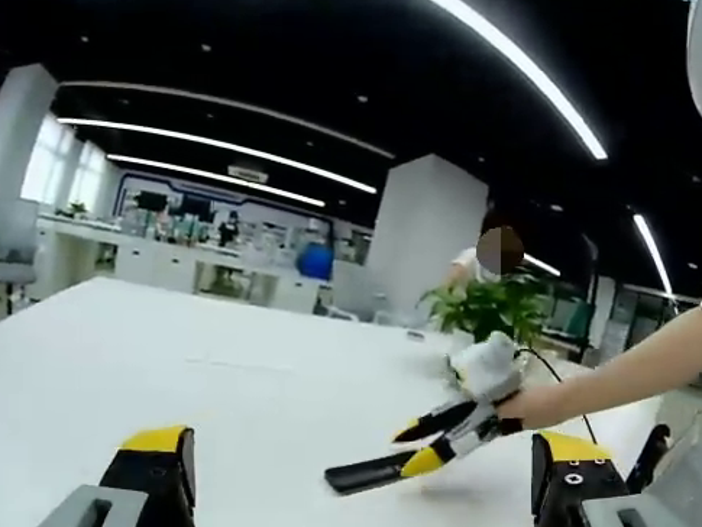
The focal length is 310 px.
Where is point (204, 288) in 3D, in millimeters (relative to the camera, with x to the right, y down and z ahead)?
(-1702, 275, 3265)

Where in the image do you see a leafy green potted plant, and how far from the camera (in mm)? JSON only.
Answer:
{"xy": [489, 303], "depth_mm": 767}

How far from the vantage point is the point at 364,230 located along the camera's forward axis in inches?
166.90

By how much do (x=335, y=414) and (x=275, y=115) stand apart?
3047 millimetres

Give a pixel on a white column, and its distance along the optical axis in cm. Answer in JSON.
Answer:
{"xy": [424, 235], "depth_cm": 274.8}

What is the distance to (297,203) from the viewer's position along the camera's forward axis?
4120mm

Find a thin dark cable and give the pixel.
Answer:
(547, 365)

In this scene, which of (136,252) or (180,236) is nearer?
(136,252)

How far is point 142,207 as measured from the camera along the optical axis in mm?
3435

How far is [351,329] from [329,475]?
0.851 m

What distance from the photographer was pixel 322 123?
9.589ft

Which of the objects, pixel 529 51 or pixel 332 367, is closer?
pixel 332 367

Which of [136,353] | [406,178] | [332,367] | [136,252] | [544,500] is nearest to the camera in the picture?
[544,500]

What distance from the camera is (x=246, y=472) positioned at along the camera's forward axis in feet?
0.889

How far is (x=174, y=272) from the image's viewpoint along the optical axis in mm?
2044

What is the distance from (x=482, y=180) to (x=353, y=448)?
320.5cm

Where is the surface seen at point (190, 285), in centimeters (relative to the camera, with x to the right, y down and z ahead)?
(-122.5, 15.6, 210.0)

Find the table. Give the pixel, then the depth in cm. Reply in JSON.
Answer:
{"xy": [178, 372], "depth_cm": 44.9}

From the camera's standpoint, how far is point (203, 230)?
3.861 meters

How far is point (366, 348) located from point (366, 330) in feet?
0.830

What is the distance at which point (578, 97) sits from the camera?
1.481m
